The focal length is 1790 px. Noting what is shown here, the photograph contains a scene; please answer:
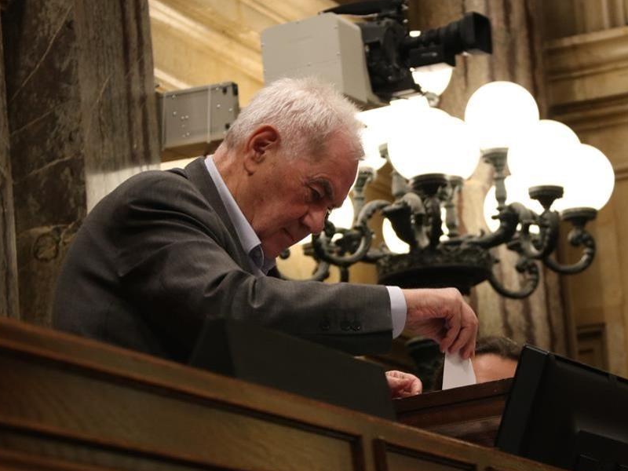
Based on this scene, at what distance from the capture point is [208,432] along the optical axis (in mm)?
2445

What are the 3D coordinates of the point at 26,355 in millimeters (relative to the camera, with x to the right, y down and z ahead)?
(-346, 145, 2167)

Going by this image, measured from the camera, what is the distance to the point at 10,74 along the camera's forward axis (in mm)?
5924

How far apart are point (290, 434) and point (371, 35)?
4746 mm

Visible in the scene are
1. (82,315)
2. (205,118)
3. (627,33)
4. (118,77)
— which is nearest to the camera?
(82,315)

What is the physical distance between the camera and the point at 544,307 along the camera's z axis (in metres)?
8.76

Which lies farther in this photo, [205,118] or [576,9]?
[576,9]

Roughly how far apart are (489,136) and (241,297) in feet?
14.3

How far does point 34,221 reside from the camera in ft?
18.9

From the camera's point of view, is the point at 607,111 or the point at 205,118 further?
the point at 607,111

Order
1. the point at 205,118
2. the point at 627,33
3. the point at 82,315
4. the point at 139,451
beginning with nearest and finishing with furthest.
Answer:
the point at 139,451
the point at 82,315
the point at 205,118
the point at 627,33

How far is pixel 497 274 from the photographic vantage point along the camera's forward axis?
27.9 ft

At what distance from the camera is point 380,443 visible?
9.13ft

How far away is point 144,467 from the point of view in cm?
232

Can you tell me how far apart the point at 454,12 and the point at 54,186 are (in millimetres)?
3817

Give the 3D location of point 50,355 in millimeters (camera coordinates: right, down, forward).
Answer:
(-321, 147, 2195)

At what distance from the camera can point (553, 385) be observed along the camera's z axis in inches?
135

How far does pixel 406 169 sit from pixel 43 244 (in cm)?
193

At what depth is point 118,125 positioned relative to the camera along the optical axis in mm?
5849

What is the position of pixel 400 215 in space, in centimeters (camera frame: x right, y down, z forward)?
(35, -8, 717)

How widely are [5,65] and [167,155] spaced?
1.45m

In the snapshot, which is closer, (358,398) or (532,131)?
(358,398)

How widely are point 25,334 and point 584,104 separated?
7.83 metres
